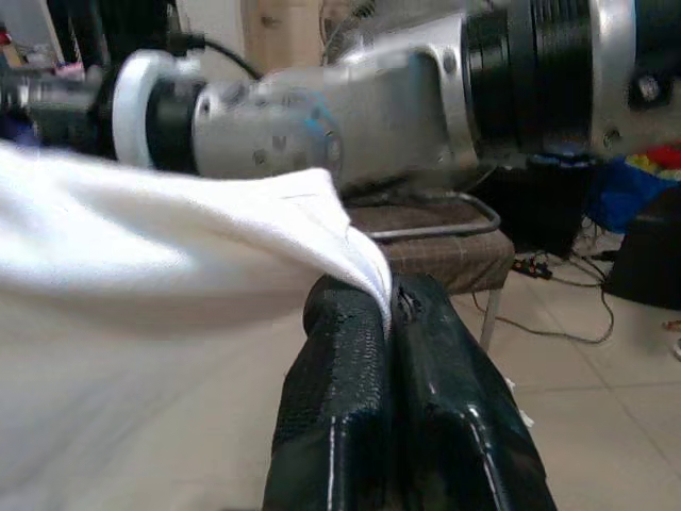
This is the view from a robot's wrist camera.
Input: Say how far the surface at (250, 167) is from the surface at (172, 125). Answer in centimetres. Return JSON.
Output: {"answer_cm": 3.6}
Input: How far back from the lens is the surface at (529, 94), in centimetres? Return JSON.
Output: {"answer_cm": 15.4}
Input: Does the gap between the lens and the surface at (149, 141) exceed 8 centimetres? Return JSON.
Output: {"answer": true}
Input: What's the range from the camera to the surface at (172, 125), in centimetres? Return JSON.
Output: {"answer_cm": 17.7}
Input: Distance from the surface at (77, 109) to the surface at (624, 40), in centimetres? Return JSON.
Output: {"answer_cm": 20.4}
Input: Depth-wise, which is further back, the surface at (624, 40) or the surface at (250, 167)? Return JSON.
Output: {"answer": "surface at (250, 167)"}
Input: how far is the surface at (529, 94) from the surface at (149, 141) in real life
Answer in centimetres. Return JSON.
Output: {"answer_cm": 15.1}
